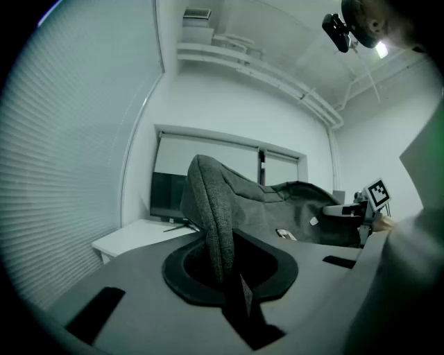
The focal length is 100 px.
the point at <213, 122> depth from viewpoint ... 110 cm
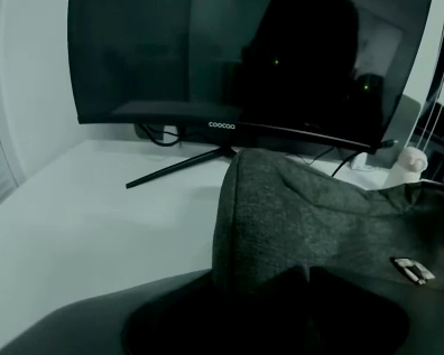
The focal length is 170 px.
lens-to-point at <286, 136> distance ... 27 cm
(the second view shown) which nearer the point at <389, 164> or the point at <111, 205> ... the point at <111, 205>
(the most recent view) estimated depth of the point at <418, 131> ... 48 cm
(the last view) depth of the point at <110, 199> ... 28 cm
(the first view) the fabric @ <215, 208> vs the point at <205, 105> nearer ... the fabric @ <215, 208>
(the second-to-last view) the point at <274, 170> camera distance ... 146 cm
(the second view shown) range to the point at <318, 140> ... 26 cm
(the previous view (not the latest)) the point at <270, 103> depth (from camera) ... 137 cm
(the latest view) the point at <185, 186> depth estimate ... 31 cm
